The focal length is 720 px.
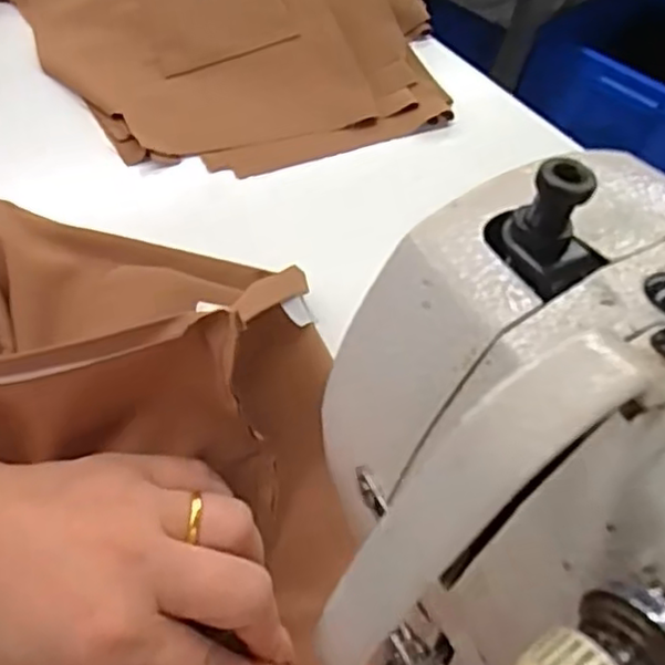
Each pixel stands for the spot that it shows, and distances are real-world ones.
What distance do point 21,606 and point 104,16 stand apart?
46.3 cm

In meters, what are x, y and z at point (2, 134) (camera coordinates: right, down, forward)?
(-0.226, -0.135, 0.451)

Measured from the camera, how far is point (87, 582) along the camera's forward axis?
24.9cm

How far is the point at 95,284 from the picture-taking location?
1.275ft

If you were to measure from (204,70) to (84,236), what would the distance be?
0.641 feet

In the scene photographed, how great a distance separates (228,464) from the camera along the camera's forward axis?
318 mm

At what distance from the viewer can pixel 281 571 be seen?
321 mm

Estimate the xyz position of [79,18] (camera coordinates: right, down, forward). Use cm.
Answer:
(-21.0, -26.1, 54.2)

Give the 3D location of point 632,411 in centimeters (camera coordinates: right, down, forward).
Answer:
(4.4, 1.0, 12.5)

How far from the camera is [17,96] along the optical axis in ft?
1.576

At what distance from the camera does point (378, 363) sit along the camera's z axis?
0.592ft

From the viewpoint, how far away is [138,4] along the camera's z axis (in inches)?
21.17

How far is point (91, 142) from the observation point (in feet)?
1.520

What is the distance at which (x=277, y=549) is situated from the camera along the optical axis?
0.323 meters

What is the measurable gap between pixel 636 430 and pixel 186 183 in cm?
38.6
